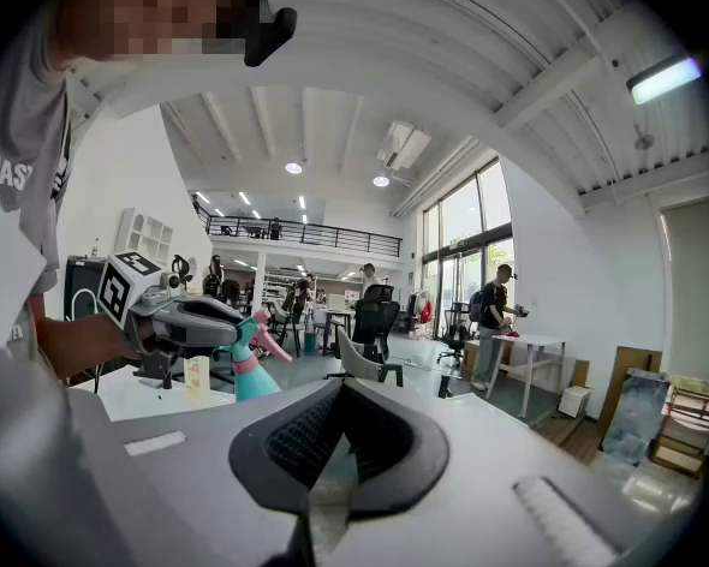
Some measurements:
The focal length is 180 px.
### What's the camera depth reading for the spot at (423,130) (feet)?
12.3

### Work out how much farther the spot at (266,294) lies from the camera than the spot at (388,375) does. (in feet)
17.5

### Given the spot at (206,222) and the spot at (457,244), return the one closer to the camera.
spot at (457,244)

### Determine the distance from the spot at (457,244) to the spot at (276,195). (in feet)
21.8

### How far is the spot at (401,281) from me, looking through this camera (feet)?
22.3

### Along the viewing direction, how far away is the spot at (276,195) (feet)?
21.4

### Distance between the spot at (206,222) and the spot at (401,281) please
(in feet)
25.9

